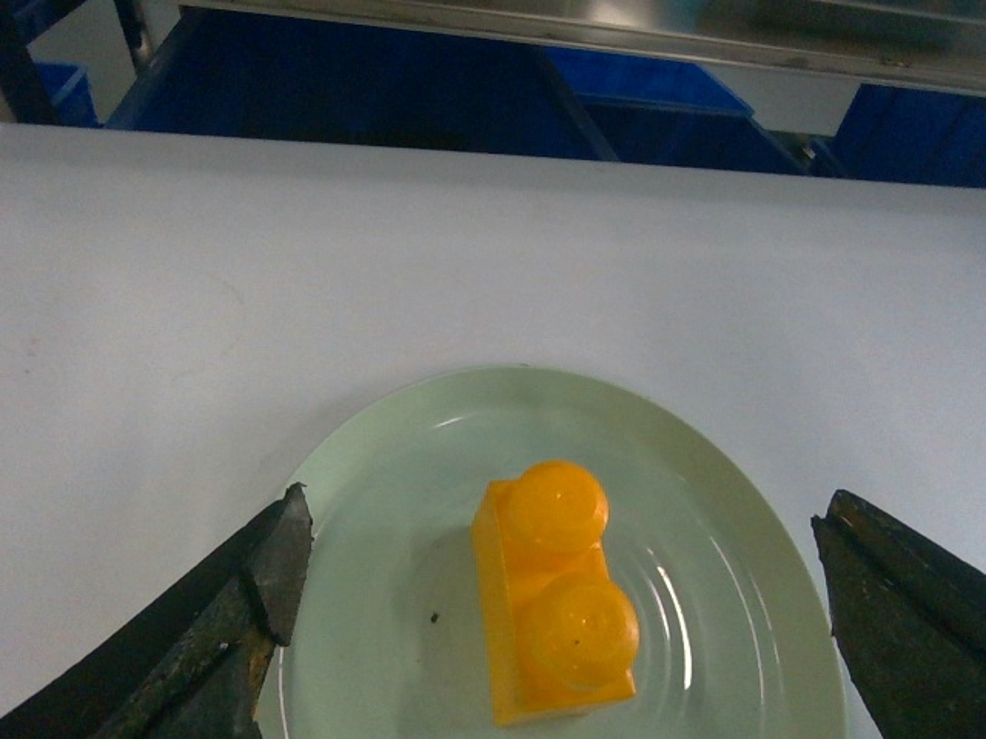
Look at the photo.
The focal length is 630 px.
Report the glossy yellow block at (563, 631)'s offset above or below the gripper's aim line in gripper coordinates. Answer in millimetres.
The gripper's vertical error to the glossy yellow block at (563, 631), expressed in its own frame, is 56 millimetres down.
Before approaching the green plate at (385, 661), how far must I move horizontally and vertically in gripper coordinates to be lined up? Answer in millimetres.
To line the gripper up with the green plate at (385, 661) in its own frame, it should move 45 millimetres to the left and 93 millimetres down.
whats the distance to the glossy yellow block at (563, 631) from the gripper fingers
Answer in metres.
About 0.060 metres straight-line.
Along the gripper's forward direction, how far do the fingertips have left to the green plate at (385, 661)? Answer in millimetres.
Looks like 42 millimetres.
